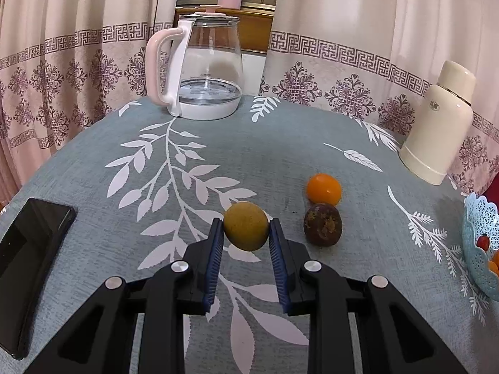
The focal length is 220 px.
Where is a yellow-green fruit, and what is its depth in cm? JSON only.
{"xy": [245, 224], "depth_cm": 11.4}
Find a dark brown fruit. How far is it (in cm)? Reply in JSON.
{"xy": [323, 222], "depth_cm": 19.0}
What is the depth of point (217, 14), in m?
0.30
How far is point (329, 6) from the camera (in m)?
0.40
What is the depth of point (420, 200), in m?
0.27
